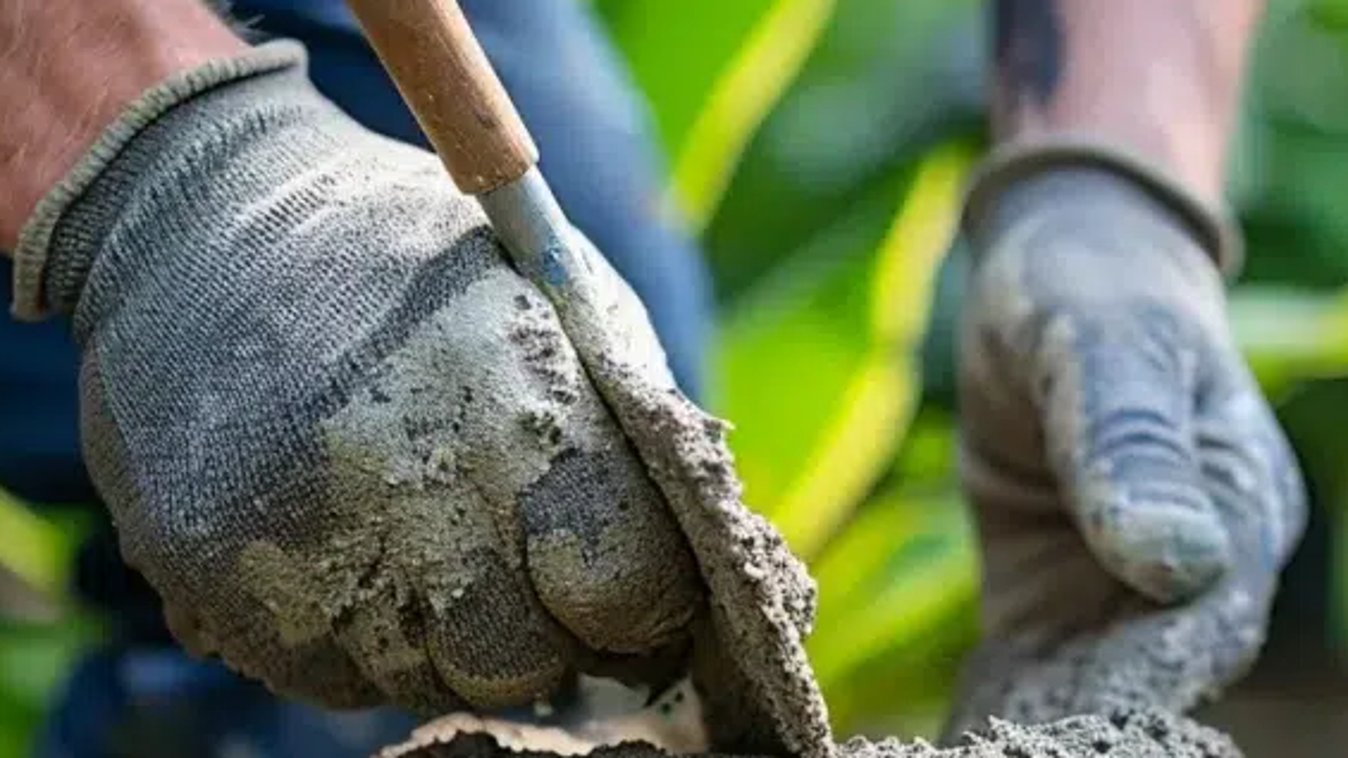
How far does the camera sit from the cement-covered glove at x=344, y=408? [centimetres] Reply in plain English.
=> Looks like 64.7 cm.
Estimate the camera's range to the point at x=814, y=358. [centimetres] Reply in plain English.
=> I'd say 119.8 cm.
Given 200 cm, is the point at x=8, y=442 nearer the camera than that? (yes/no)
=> Yes.
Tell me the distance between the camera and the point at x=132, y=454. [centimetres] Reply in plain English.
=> Roughly 66.2 cm.
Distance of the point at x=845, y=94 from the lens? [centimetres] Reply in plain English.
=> The depth is 167.1 cm.
